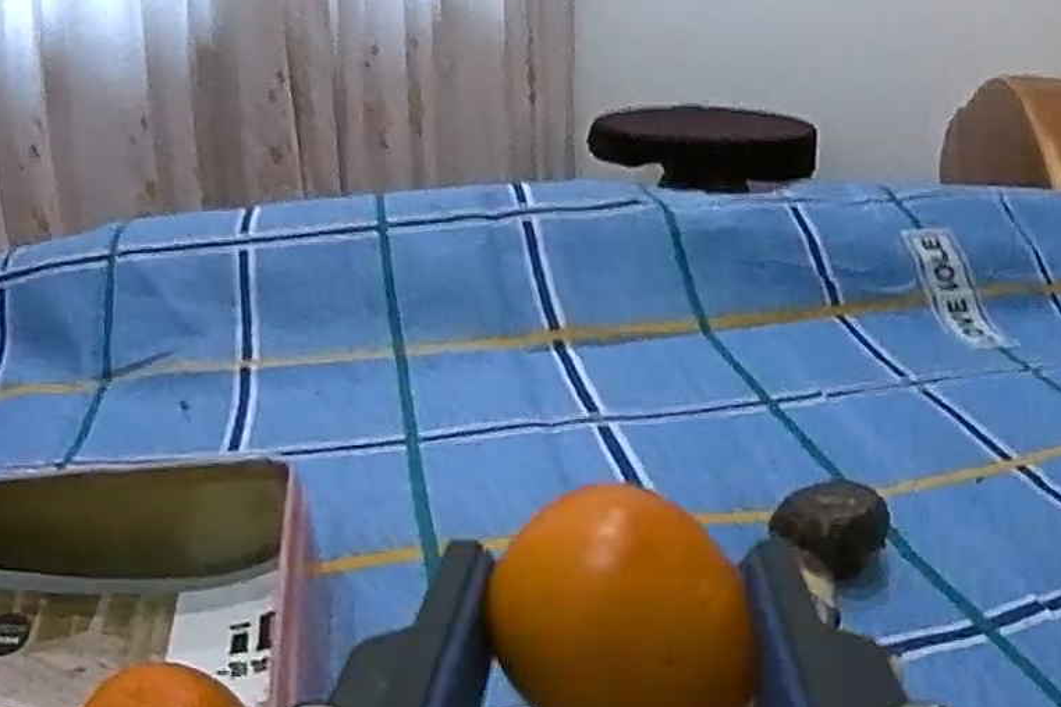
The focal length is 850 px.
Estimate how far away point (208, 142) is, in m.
1.301
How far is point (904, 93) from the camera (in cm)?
241.6
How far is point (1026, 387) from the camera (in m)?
0.388
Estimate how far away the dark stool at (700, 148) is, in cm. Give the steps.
Real size ~ 59.0 cm
Edge pixels: (588, 148), (816, 148)
Size in pixels = 816 - 588 = 228 px
Distance = focal length * real size / size in pixels = 850 * 59.0 / 228 = 220.0 cm
